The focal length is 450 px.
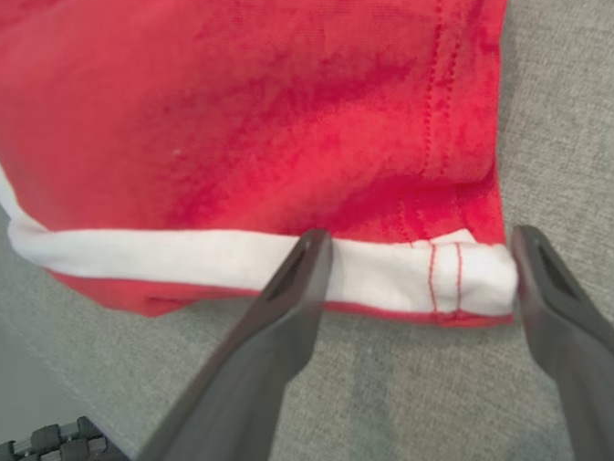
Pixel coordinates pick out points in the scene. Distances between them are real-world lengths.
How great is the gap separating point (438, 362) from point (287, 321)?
0.05 meters

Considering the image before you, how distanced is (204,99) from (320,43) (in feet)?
0.10

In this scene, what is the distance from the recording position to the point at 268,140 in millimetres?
114

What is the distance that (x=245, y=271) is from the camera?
0.12 metres

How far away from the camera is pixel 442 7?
0.10 meters

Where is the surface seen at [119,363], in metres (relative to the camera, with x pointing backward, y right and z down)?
(-0.182, -0.065, 0.048)

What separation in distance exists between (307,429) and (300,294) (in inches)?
2.48

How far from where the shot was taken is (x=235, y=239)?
120mm

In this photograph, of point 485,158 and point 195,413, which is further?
point 485,158

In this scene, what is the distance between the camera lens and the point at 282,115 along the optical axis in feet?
0.36

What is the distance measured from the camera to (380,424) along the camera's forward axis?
12.2 cm

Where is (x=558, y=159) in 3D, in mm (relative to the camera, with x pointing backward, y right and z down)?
(-112, 68, -19)

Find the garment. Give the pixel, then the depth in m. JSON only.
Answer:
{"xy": [258, 78], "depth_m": 0.106}

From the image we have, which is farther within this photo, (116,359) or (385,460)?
(116,359)

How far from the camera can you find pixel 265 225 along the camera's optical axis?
0.12 m

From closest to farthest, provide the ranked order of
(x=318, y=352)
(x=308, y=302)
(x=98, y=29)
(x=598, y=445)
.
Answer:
(x=598, y=445) < (x=308, y=302) < (x=98, y=29) < (x=318, y=352)

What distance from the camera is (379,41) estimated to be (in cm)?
10.2
